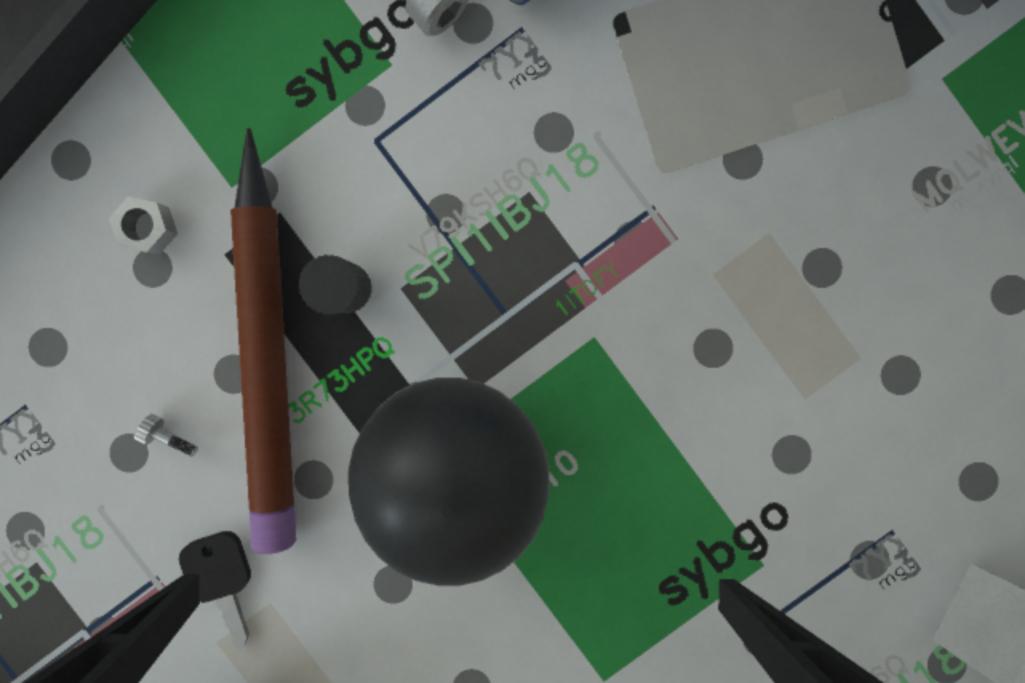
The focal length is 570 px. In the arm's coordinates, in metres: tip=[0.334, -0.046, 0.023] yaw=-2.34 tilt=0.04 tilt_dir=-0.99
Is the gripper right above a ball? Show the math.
Ball: at (448, 482)
Spot straight below the gripper: (456, 538)
Gap right in the picture ≈ -0.002 m
Gap up in the picture ≈ 0.013 m
Picture right, in the arm's axes = (cos(yaw), sin(yaw)) = (cos(-2.34), sin(-2.34)) = (-0.696, -0.718)
Picture up, in the arm's axes = (-sin(yaw), cos(yaw)) = (0.718, -0.696)
Move = gap right * picture right + gap up * picture up = -0.002 * (-0.696, -0.718) + 0.013 * (0.718, -0.696) = (0.011, -0.008) m
Goal = tip + move = (0.334, -0.046) + (0.011, -0.008) = (0.345, -0.054) m
Length of the move = sqrt(0.011^2 + (-0.008)^2) = 0.014 m
Lined up (within 0.02 m)? 0.014 < 0.02, so yes
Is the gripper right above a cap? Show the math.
Cap: at (335, 285)
Spot straight below the gripper: (456, 538)
Gap right in the picture ≈ -0.034 m
Gap up in the picture ≈ 0.060 m
Picture right, in the arm's axes = (cos(yaw), sin(yaw)) = (cos(-2.34), sin(-2.34)) = (-0.696, -0.718)
Picture up, in the arm's axes = (-sin(yaw), cos(yaw)) = (0.718, -0.696)
Move = gap right * picture right + gap up * picture up = -0.034 * (-0.696, -0.718) + 0.060 * (0.718, -0.696) = (0.067, -0.017) m
Goal = tip + move = (0.334, -0.046) + (0.067, -0.017) = (0.401, -0.063) m
Length of the move = sqrt(0.067^2 + (-0.017)^2) = 0.069 m
Lined up (within 0.02 m)? 0.069 >= 0.02, so no
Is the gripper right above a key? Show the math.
Key: at (221, 576)
Spot straight below the gripper: (456, 538)
Gap right in the picture ≈ -0.077 m
Gap up in the picture ≈ -0.036 m
Picture right, in the arm's axes = (cos(yaw), sin(yaw)) = (cos(-2.34), sin(-2.34)) = (-0.696, -0.718)
Picture up, in the arm's axes = (-sin(yaw), cos(yaw)) = (0.718, -0.696)
Move = gap right * picture right + gap up * picture up = -0.077 * (-0.696, -0.718) + (-0.036) * (0.718, -0.696) = (0.028, 0.080) m
Goal = tip + move = (0.334, -0.046) + (0.028, 0.080) = (0.362, 0.034) m
Length of the move = sqrt(0.028^2 + 0.080^2) = 0.085 m
Lined up (within 0.02 m)? 0.085 >= 0.02, so no
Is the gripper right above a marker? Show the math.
Marker: at (263, 359)
Spot straight below the gripper: (456, 538)
Gap right in the picture ≈ -0.059 m
Gap up in the picture ≈ 0.038 m
Picture right, in the arm's axes = (cos(yaw), sin(yaw)) = (cos(-2.34), sin(-2.34)) = (-0.696, -0.718)
Picture up, in the arm's axes = (-sin(yaw), cos(yaw)) = (0.718, -0.696)
Move = gap right * picture right + gap up * picture up = -0.059 * (-0.696, -0.718) + 0.038 * (0.718, -0.696) = (0.068, 0.016) m
Goal = tip + move = (0.334, -0.046) + (0.068, 0.016) = (0.402, -0.030) m
Length of the move = sqrt(0.068^2 + 0.016^2) = 0.070 m
Lined up (within 0.02 m)? 0.070 >= 0.02, so no
